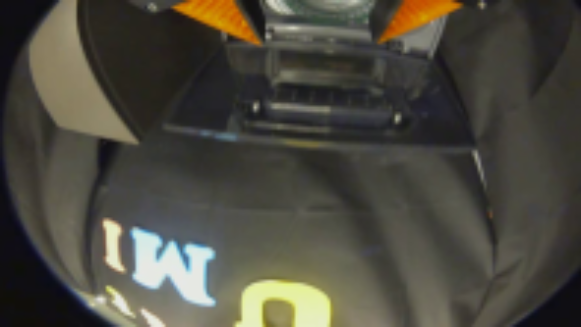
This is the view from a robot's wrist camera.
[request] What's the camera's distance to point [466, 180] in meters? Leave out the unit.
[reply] 0.483
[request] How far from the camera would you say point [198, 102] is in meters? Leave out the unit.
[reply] 0.244
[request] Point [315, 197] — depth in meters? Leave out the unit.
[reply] 0.687
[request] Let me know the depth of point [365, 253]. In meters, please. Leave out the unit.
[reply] 0.559
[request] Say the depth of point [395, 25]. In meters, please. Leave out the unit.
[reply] 0.096
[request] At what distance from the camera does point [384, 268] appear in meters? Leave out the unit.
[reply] 0.511
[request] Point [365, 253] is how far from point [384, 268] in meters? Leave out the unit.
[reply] 0.085
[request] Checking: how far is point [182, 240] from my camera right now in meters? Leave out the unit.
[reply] 0.659
